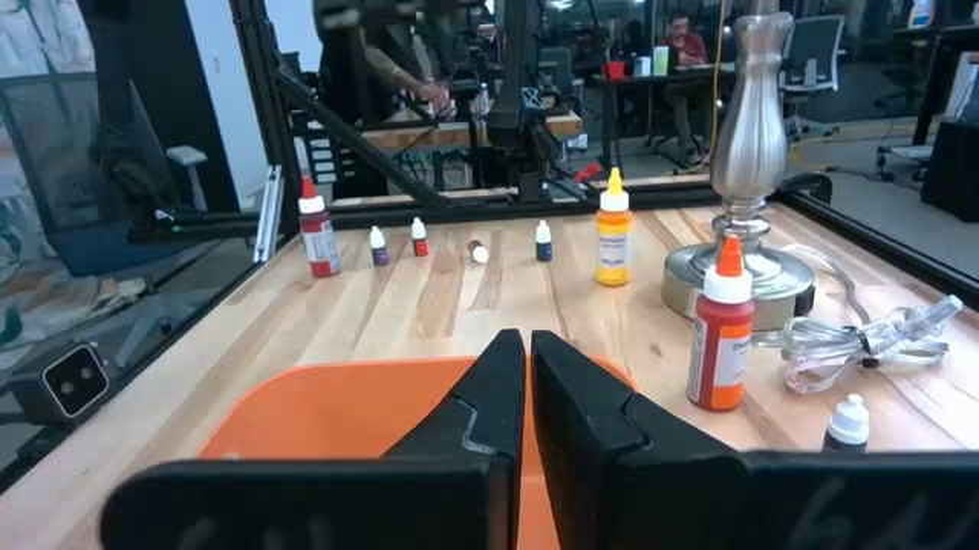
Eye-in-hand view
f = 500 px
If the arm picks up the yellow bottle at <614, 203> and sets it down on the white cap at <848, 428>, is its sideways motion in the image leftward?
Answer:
no
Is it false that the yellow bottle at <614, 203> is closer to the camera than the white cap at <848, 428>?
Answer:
yes
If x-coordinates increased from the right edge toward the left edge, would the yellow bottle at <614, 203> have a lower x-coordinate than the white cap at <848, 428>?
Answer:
no
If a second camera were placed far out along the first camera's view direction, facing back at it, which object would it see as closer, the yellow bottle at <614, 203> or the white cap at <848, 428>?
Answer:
the yellow bottle
